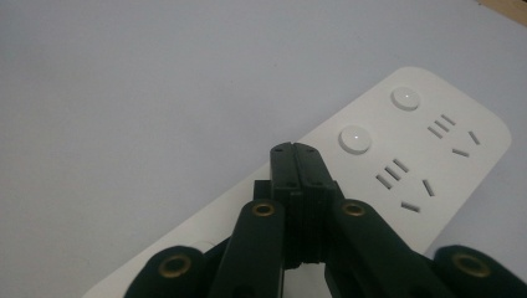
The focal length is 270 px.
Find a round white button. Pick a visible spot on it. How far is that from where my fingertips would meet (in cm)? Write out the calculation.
Where the fingertips would meet: at (284, 164), depth ≈ 11.2 cm
Round white button: at (354, 139), depth ≈ 12.6 cm
Ahead = object depth - fingertip depth = 12.6 - 11.2 = 1.4 cm
Right of the fingertips ≈ 3.4 cm
Down from the fingertips ≈ -1.1 cm
Distance = sqrt(ahead^2 + right^2 + down^2) = sqrt(1.4^2 + 3.4^2 + (-1.1)^2) = 3.8 cm
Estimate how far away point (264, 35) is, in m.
0.216
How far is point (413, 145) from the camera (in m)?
0.128
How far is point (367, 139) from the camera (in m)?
0.127
